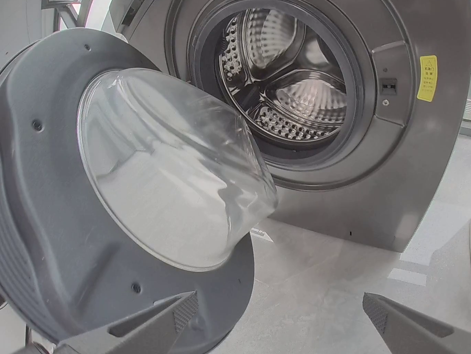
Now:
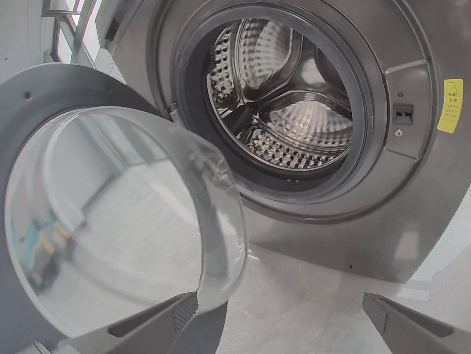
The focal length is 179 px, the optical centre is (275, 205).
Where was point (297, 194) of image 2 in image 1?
[301, 161]
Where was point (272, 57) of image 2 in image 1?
[278, 38]
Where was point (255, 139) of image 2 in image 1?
[263, 116]
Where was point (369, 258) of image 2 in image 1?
[367, 224]
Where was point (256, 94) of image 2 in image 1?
[263, 73]
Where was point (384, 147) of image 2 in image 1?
[374, 116]
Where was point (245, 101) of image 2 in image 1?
[253, 80]
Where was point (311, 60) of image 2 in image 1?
[315, 41]
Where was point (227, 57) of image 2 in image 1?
[235, 39]
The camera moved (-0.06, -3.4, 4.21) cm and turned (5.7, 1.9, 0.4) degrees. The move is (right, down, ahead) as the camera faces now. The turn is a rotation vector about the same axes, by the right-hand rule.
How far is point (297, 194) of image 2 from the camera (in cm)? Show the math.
Match in image 1: (301, 161)
Lens distortion: small
Corrected for the turn = (301, 161) rotated by (-5.7, -1.9, -0.4) degrees = (294, 179)
Parallax in y = 179 − 194 = -15 px
Pixels from centre = 179 − 205 = -26 px
Depth = (focal length × move down − pixels from centre × move ahead) / parallax = (179 × (-3.4) − (-26) × 4.21) / (-15) = (-608.6 − (-109.46)) / (-15) = -499.14 / (-15) = 33.3 cm
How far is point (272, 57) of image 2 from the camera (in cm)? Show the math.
Match in image 1: (278, 38)
Lens distortion: too large to triangulate
Estimated depth ≈ 39.8 cm
